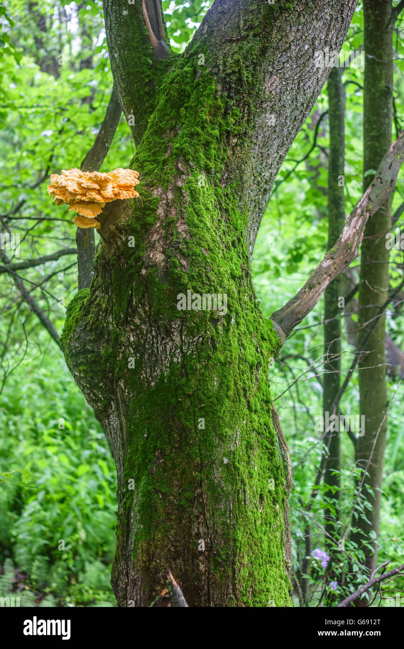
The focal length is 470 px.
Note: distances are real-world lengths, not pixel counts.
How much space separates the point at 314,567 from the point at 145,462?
217 centimetres

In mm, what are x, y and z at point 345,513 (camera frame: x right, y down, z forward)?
(1026, 1350, 3342)

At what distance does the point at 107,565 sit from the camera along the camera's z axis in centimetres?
514

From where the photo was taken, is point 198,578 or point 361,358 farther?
point 361,358

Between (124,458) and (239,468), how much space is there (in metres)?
0.51

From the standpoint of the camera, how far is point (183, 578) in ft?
5.28

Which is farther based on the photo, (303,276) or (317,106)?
(303,276)

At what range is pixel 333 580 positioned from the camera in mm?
2896

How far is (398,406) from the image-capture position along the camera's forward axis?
7734 millimetres

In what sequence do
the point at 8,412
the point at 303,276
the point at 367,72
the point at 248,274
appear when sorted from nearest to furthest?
1. the point at 248,274
2. the point at 367,72
3. the point at 8,412
4. the point at 303,276

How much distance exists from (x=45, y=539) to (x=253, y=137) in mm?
4639

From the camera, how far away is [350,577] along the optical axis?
2.85 metres

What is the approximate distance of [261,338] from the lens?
6.55 feet

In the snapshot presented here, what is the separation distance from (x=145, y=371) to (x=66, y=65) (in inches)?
312

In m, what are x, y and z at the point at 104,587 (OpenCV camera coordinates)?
(-0.99, 2.68, 4.77)

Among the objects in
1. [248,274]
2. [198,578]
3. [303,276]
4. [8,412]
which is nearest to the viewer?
[198,578]

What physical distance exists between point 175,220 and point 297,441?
174 inches

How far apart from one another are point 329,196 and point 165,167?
282 cm

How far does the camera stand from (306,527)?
11.3 feet

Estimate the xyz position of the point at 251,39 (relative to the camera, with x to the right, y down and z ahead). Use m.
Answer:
(0.21, -1.20, 1.97)

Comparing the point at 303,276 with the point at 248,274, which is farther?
the point at 303,276

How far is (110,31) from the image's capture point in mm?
2371
